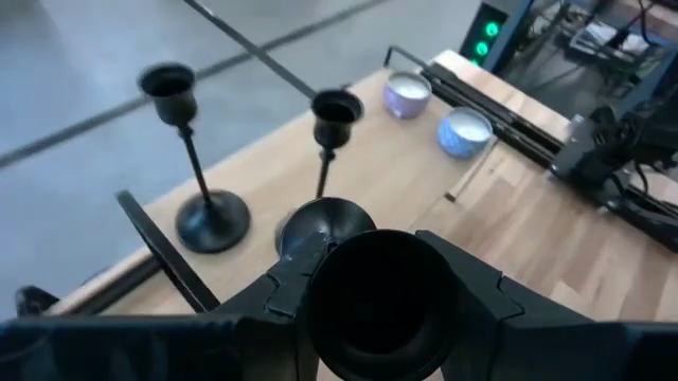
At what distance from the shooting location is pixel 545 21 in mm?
2253

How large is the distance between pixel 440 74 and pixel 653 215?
0.47 m

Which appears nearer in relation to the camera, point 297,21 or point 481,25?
point 481,25

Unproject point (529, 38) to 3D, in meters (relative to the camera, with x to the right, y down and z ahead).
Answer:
(1.234, -1.019, 2.231)

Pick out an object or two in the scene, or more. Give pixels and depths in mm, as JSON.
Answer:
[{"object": "black candle stick holder", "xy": [323, 223], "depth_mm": 223}]

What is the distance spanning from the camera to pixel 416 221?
0.37 metres

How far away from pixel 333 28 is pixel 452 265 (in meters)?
2.64

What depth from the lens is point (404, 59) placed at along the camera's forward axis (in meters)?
2.14

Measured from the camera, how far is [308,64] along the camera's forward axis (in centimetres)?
214.4

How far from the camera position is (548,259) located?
1.780 ft

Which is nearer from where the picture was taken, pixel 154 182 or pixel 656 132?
pixel 656 132

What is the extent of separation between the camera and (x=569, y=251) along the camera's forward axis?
1.831 feet

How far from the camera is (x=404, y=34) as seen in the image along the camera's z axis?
2.51 m

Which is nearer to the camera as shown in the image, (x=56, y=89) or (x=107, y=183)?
(x=107, y=183)

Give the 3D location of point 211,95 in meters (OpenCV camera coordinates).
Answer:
(-0.705, -0.533, 1.858)

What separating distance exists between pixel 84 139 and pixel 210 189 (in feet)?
5.41

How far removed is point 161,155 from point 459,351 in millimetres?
1760

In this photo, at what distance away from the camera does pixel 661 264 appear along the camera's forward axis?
0.57 meters
